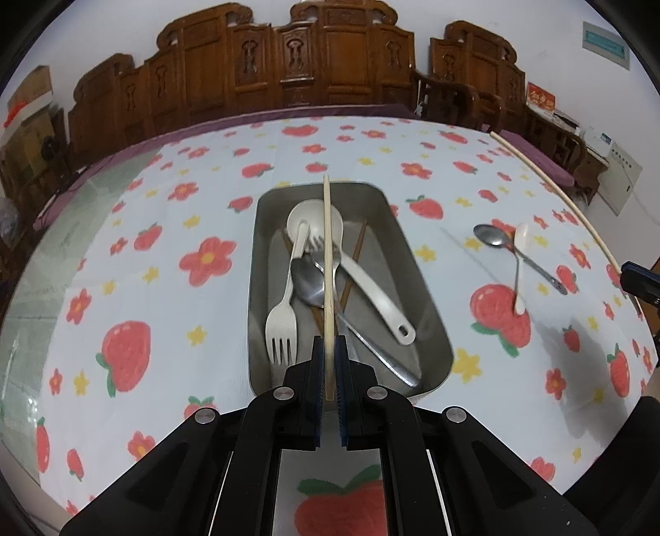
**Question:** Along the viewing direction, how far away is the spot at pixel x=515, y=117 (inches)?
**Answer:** 39.3 inches

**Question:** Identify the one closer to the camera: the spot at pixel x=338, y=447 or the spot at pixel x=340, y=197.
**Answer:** the spot at pixel x=338, y=447

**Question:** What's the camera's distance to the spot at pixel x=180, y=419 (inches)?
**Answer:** 6.0 inches

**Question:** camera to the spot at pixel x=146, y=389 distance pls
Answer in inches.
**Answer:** 6.5 inches

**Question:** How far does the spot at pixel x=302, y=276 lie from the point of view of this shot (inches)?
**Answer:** 7.9 inches

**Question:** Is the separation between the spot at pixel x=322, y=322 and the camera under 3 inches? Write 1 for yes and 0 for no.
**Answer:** 0

